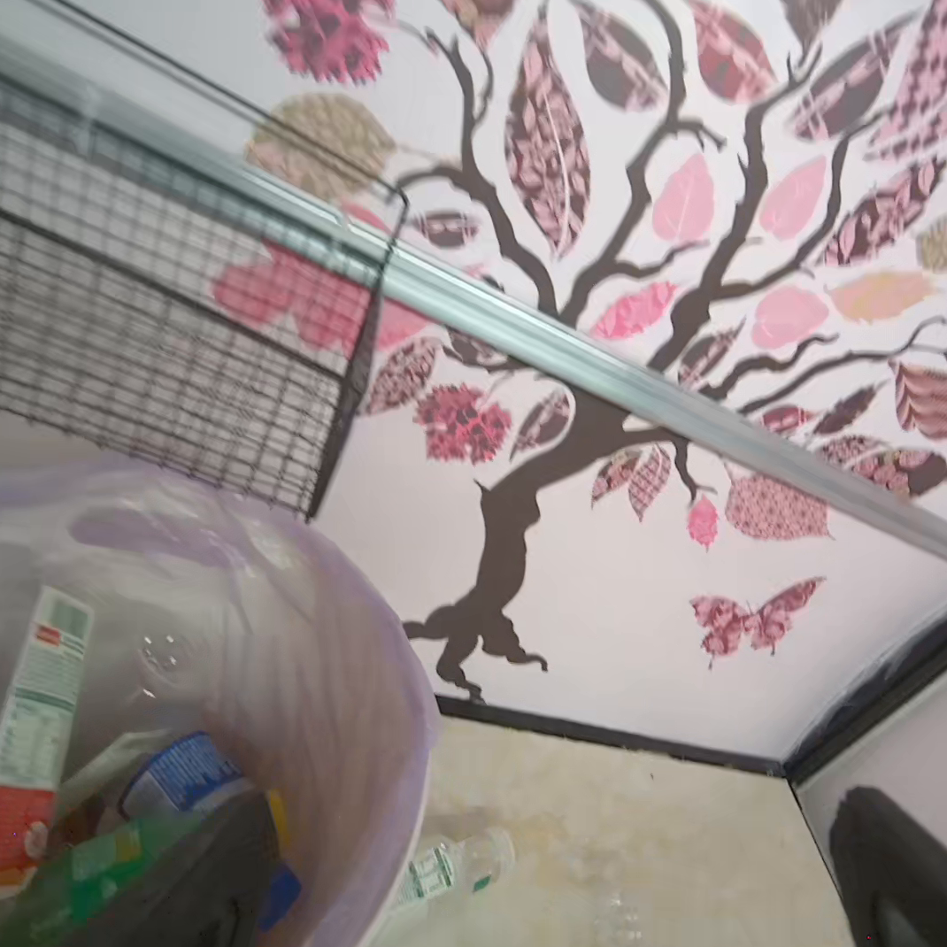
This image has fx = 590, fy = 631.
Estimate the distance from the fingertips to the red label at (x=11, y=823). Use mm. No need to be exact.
283 millimetres in a straight line.
